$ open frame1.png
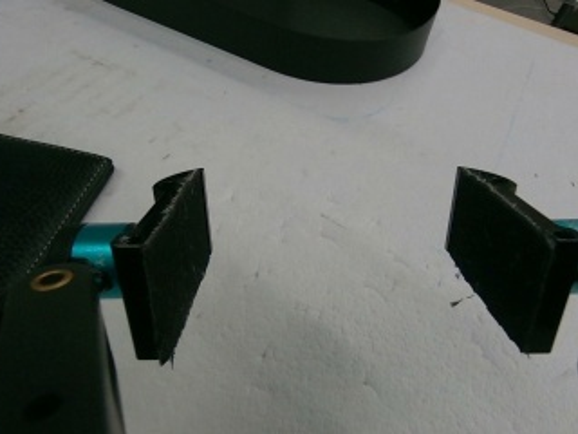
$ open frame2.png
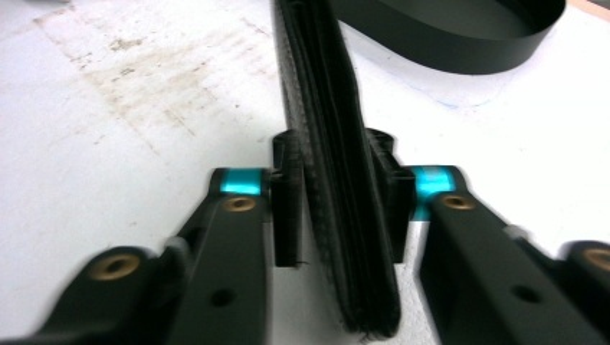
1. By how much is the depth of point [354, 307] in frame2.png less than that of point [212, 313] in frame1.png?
6.7 centimetres
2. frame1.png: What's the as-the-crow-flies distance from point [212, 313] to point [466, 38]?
27.8 centimetres
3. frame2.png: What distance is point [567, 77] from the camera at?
23.0 centimetres
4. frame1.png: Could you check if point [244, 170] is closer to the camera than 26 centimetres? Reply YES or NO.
YES
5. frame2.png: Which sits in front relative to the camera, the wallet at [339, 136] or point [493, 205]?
the wallet at [339, 136]
